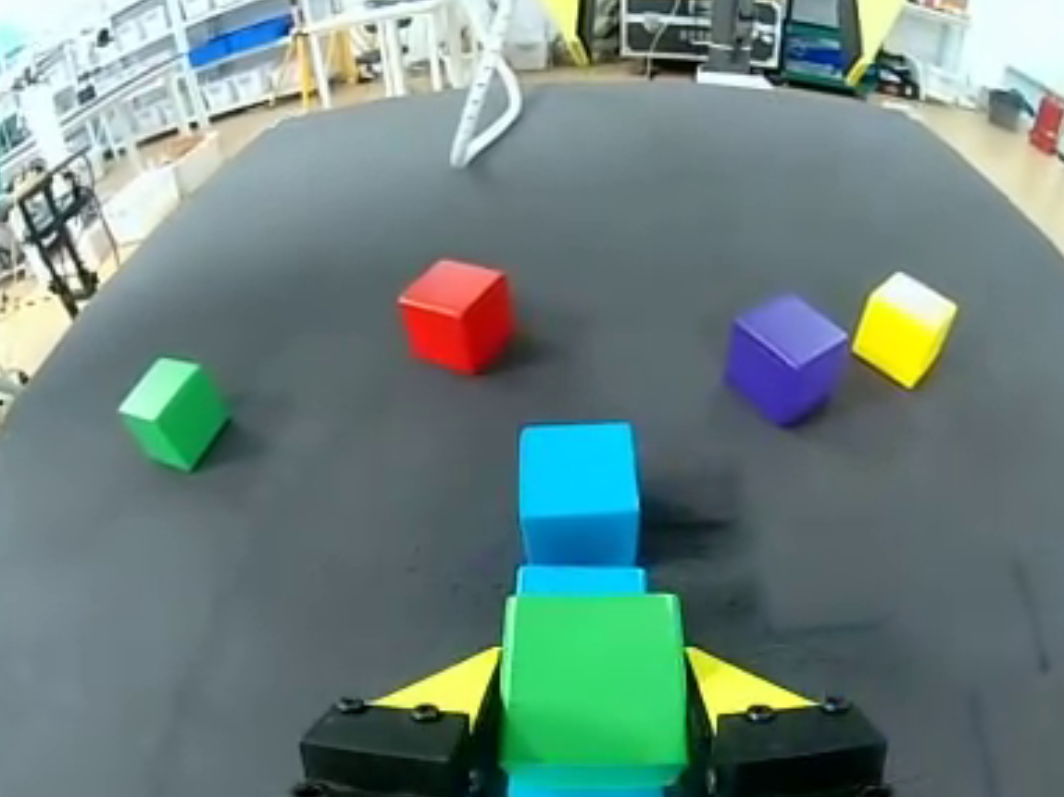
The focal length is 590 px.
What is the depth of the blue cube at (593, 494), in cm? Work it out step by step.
Physical size ≈ 2.9 cm
Edges: (520, 494), (637, 494)
Size in pixels = 637 − 520 = 117 px
Depth = focal length × physical size / size in pixels = 590 × 2.9 / 117 = 14.6 cm
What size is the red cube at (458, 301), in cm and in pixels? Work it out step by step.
Physical size ≈ 3.9 cm
Edges: (443, 365), (468, 265)
Size in pixels = √((468 − 443)² + (365 − 265)²) = 103 px
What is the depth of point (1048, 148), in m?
3.007
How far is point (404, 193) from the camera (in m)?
0.329
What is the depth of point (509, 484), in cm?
18.5
